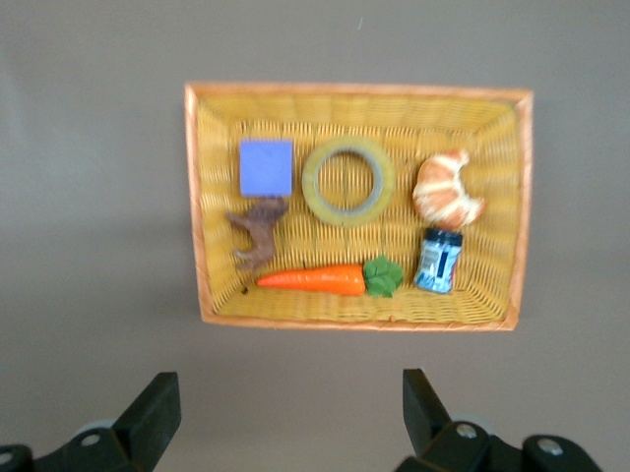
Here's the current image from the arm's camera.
Prompt: Is it left or right that the yellow wicker tray located at [416, 122] needs to move in order to be horizontally centred in the image?
Response: left

Prompt: Express, in the camera's frame, the shift needed to bring the yellow wicker tray located at [416, 122] to the location of the tape located at [381, 166]: left/right, up/down, forward/back.
Response: left: 4.6 centimeters, down: 5.7 centimeters, back: 0.9 centimeters

